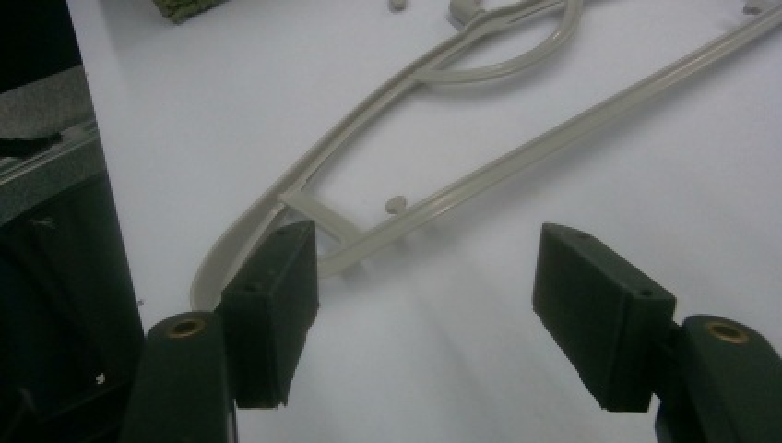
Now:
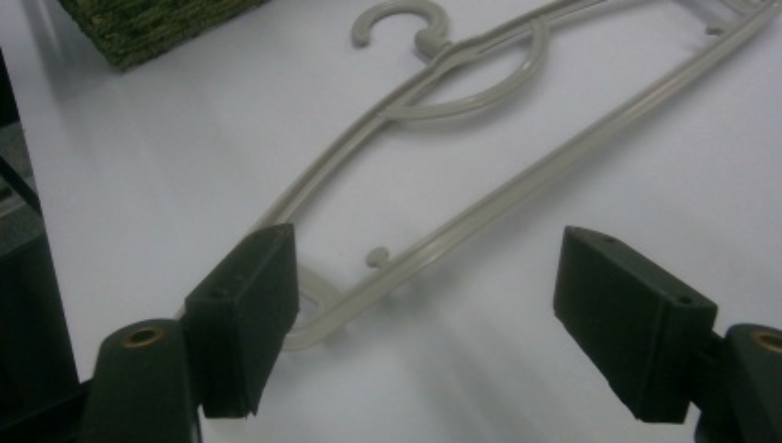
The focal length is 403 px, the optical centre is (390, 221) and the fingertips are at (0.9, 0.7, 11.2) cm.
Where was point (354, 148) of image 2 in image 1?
[383, 107]
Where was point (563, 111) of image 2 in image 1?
[586, 83]
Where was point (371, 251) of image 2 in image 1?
[391, 199]
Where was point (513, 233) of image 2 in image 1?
[523, 193]
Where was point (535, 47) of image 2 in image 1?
[566, 18]
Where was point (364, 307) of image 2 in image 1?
[379, 247]
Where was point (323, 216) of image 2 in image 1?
[350, 167]
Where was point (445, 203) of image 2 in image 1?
[462, 162]
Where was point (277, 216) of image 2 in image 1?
[308, 165]
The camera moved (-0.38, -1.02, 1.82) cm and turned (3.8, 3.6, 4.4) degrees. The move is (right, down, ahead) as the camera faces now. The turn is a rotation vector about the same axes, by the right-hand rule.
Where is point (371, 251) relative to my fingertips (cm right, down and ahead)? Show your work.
Same point in image 1: (391, 199)
Lens distortion: small
Without the rotation = (391, 199) rotated by (-3.8, -3.6, -4.4) degrees = (365, 227)
Parallax in y = 227 - 251 = -24 px
Pixels from centre = 227 - 221 = 6 px
Depth = (focal length × move down - pixels from centre × move ahead) / parallax = (403 × (-1.02) - 6 × 1.82) / (-24) = (-411.06 - 10.92) / (-24) = -421.98 / (-24) = 17.6 cm
Right of the camera = (x - centre x) × depth / focal length = (371 - 390) × 17.6 / 403 = -0.8 cm
Down from the camera = (y - centre y) × depth / focal length = (251 - 221) × 17.6 / 403 = 1.3 cm
Offset = (right, down, depth) - fingertips = (-0.8, 1.3, 17.6) - (0.9, 0.7, 11.2) = (-1.7, 0.6, 6.4) cm
Would the fingertips close on that exact spot? no
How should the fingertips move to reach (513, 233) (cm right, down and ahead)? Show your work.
Same point in image 1: (523, 193)
Lens distortion: small
Without the rotation = (523, 193) rotated by (-3.8, -3.6, -4.4) degrees = (494, 211)
Parallax in y = 211 - 233 = -22 px
Pixels from centre = 211 - 221 = -10 px
Depth = (focal length × move down - pixels from centre × move ahead) / parallax = (403 × (-1.02) - (-10) × 1.82) / (-22) = (-411.06 - (-18.2)) / (-22) = -392.86 / (-22) = 17.9 cm
Right of the camera = (x - centre x) × depth / focal length = (513 - 390) × 17.9 / 403 = 5.5 cm
Down from the camera = (y - centre y) × depth / focal length = (233 - 221) × 17.9 / 403 = 0.5 cm
Offset = (right, down, depth) - fingertips = (5.5, 0.5, 17.9) - (0.9, 0.7, 11.2) = (4.6, -0.2, 6.7) cm
Would the fingertips close on that exact spot? no
